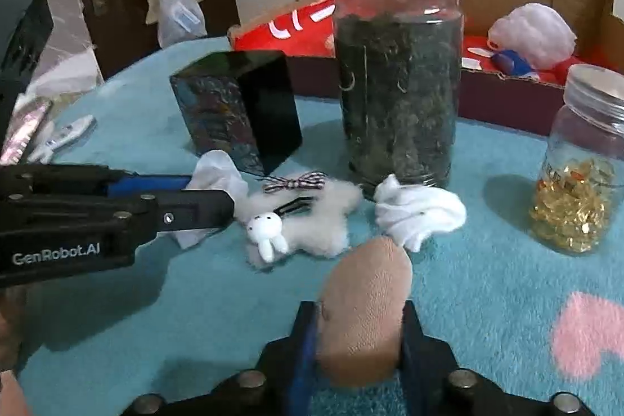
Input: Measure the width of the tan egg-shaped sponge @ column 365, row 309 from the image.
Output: about 28 millimetres
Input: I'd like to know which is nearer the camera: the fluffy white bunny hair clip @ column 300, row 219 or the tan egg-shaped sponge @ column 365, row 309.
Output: the tan egg-shaped sponge
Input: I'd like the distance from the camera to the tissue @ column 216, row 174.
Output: about 177 millimetres
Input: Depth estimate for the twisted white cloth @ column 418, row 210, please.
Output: about 135 millimetres
